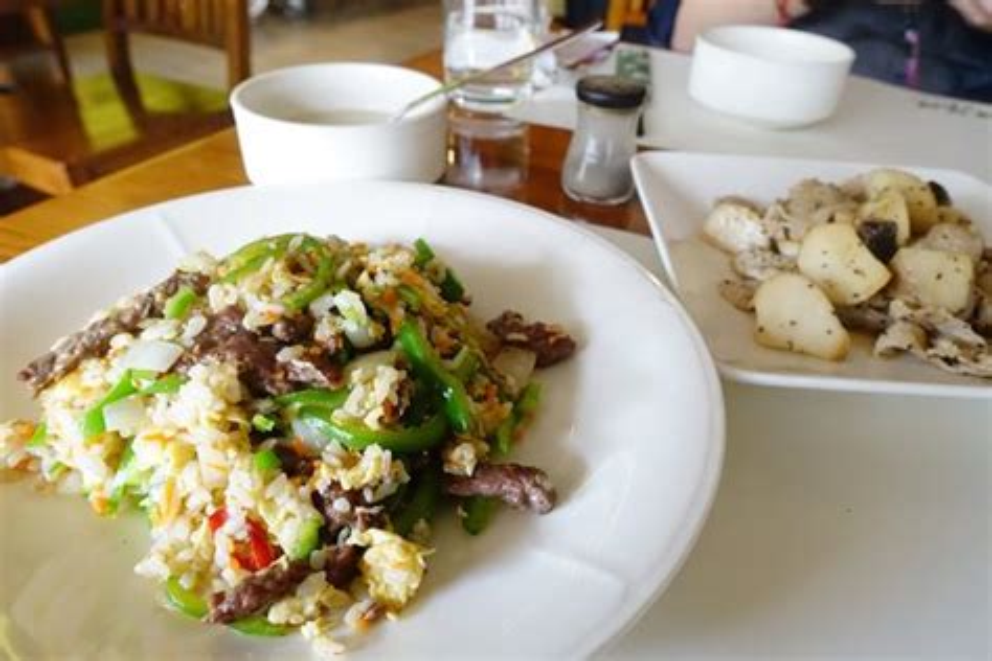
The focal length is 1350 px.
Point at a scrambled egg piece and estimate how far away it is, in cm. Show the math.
Location: (390, 567)
Edge pixels: (375, 528), (404, 605)
Size in the image = √((404 - 375)² + (605 - 528)²) = 82 px
Actual size ≈ 2.8 cm
Distance = focal length · actual size / size in the image = 1350 · 2.8 / 82 = 46.1 cm
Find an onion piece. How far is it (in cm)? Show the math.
Location: (151, 356)
Edge pixels: (120, 360), (181, 352)
Size in the image = √((181 - 120)² + (360 - 352)²) = 62 px
Actual size ≈ 2.3 cm
Distance = focal length · actual size / size in the image = 1350 · 2.3 / 62 = 50.1 cm
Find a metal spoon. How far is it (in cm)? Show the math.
Location: (497, 67)
Edge pixels: (390, 118), (601, 21)
Size in the image = √((601 - 390)² + (118 - 21)²) = 232 px
Actual size ≈ 12.9 cm
Distance = focal length · actual size / size in the image = 1350 · 12.9 / 232 = 75.1 cm
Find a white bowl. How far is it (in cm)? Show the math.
Location: (340, 124)
Edge pixels: (235, 122), (444, 128)
Size in the image = √((444 - 235)² + (128 - 122)²) = 209 px
Actual size ≈ 10.5 cm
Distance = focal length · actual size / size in the image = 1350 · 10.5 / 209 = 67.8 cm
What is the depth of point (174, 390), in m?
0.500
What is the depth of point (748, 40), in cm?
87.6
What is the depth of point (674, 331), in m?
0.538
